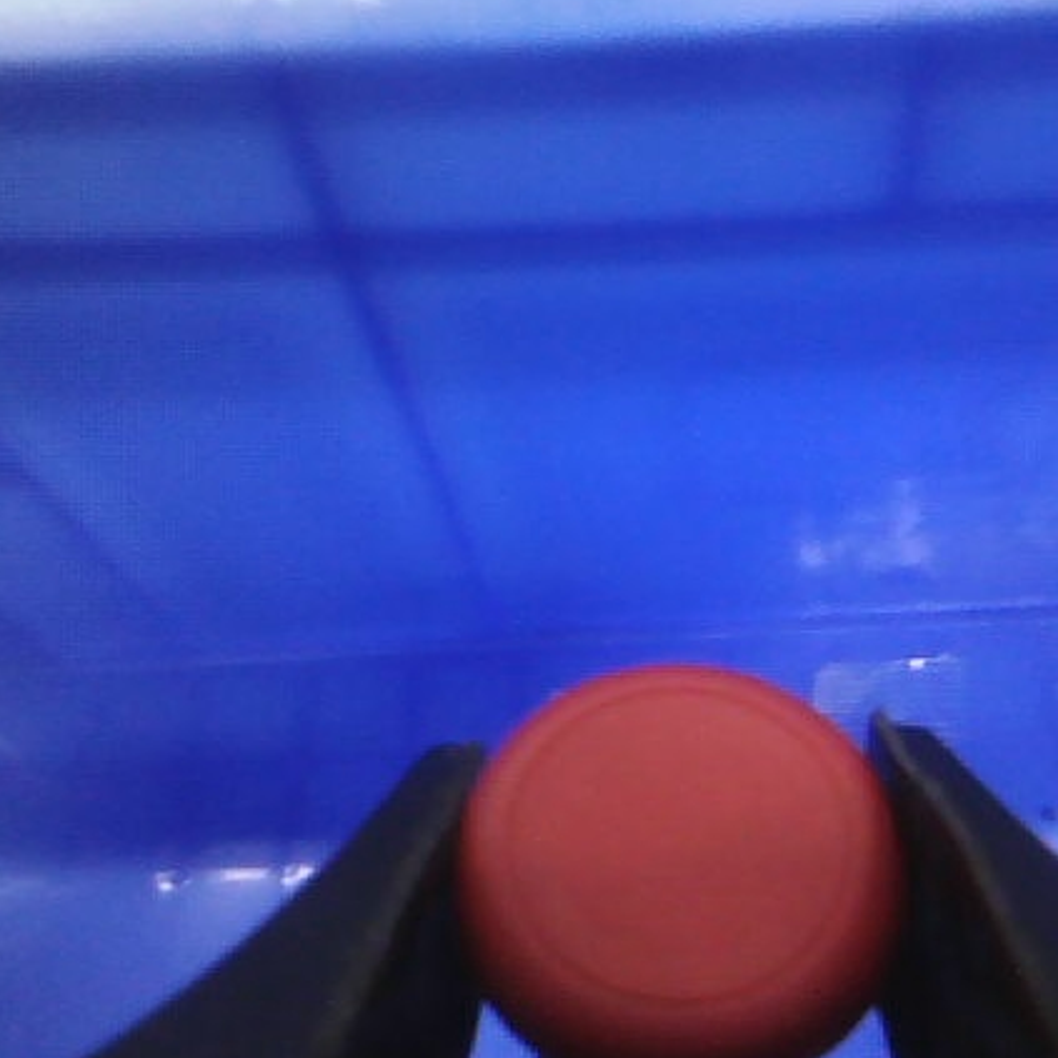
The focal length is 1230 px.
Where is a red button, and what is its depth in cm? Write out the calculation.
Location: (679, 859)
Opposite edges: (461, 884), (899, 884)
Apparent span = 899 - 461 = 438 px
Real span ≈ 3.5 cm
Distance = focal length · real span / apparent span = 1230 · 3.5 / 438 = 9.8 cm
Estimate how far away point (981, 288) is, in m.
0.17
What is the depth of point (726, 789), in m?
0.10
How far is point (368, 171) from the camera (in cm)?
15.2
